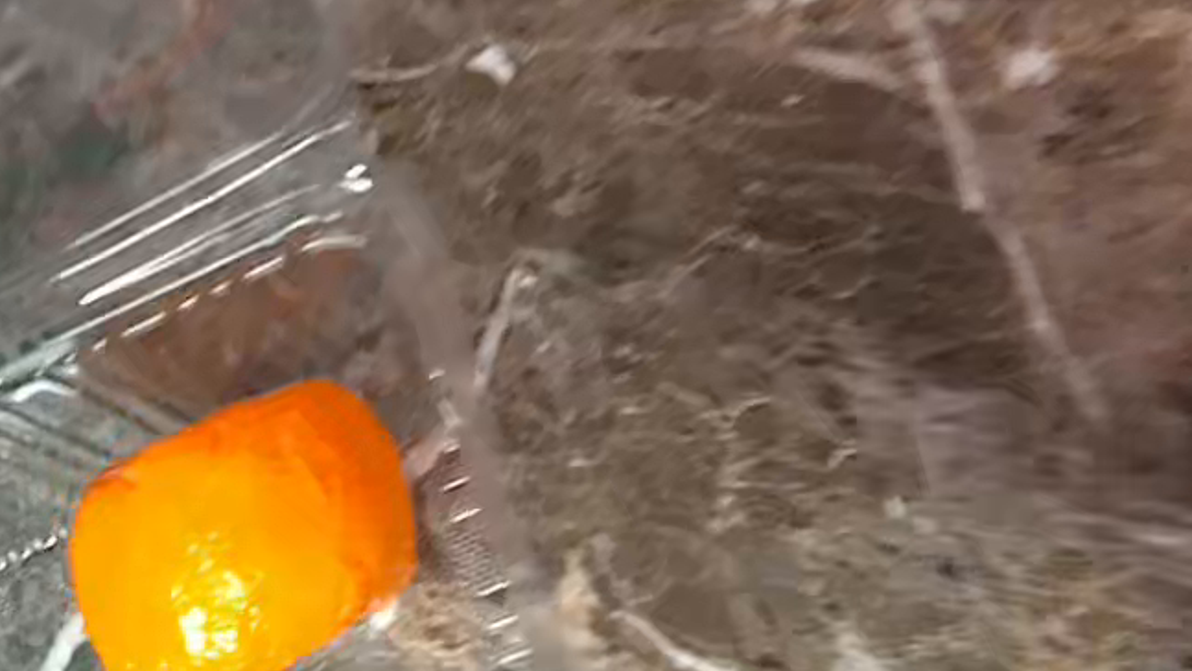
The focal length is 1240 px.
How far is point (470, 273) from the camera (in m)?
0.245
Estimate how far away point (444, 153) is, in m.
0.251
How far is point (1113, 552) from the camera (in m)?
0.211
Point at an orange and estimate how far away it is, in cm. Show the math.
Position in the image: (251, 528)
Endpoints: (87, 630), (400, 457)
Span in the image = √((400 - 87)² + (630 - 457)²) = 358 px
Real span ≈ 5.7 cm
Depth = focal length · real span / span in the image = 1240 · 5.7 / 358 = 19.7 cm
